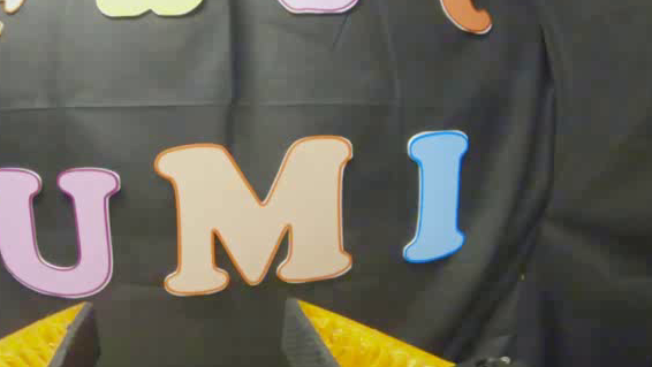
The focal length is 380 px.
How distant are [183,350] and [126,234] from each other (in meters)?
0.286

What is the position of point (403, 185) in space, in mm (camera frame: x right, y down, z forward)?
(158, 7, 751)

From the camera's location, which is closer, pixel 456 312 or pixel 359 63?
pixel 359 63

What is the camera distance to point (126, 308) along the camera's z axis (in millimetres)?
588

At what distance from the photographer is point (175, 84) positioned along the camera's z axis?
24.19 inches

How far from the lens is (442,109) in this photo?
78.4 centimetres

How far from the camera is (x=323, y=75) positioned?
2.291ft

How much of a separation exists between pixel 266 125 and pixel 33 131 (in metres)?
0.442

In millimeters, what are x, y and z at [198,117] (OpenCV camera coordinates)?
(-220, -133, 626)

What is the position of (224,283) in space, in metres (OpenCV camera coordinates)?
(-0.172, 0.209, 0.641)

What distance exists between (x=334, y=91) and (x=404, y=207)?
29.3 cm

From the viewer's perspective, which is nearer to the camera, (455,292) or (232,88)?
(232,88)

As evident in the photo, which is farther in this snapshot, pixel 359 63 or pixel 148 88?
pixel 359 63

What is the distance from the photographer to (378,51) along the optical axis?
0.737m

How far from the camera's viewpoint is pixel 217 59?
636 millimetres

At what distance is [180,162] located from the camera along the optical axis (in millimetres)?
611

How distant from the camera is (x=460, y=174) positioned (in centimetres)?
79.9

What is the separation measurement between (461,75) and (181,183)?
0.664 meters

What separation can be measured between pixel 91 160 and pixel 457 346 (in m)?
0.967

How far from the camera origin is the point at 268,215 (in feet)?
2.171

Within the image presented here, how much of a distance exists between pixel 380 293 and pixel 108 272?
1.741 ft
